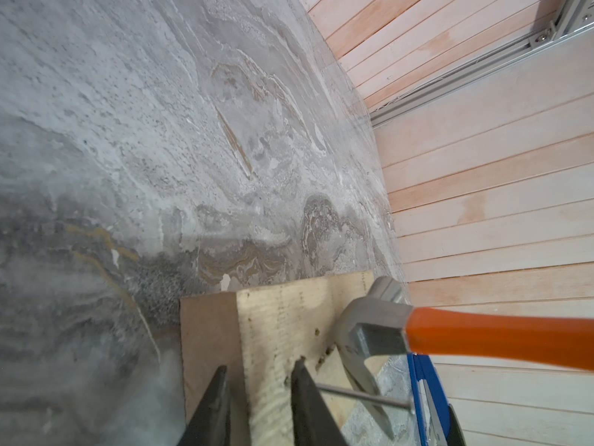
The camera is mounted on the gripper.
Give me the fingertip distance to the wooden block seen at (253, 328).
0.015 meters.
